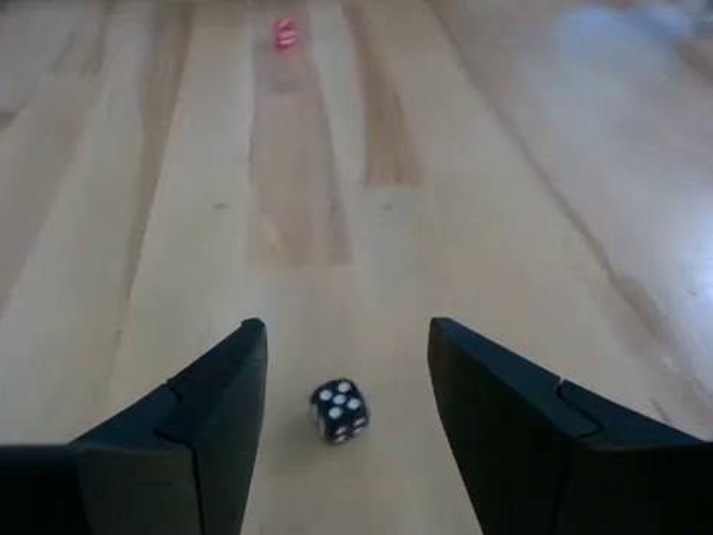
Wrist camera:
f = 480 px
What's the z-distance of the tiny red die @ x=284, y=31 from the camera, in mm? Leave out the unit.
331

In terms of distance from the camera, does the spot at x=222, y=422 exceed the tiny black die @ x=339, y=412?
no

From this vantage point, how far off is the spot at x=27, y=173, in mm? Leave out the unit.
223

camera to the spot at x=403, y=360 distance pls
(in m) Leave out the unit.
0.167

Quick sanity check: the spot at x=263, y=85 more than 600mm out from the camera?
no

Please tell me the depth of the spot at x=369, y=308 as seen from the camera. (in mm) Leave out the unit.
181

